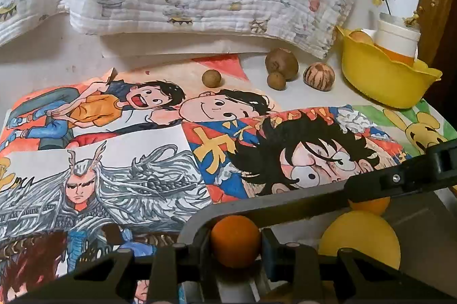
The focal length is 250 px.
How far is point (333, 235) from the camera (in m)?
0.141
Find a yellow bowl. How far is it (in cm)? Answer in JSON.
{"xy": [393, 83], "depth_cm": 33.3}
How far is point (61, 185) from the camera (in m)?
0.187
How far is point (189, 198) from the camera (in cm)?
20.2
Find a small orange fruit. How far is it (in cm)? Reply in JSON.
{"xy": [235, 237], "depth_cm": 13.8}
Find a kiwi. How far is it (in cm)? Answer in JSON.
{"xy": [280, 60], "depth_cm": 36.8}
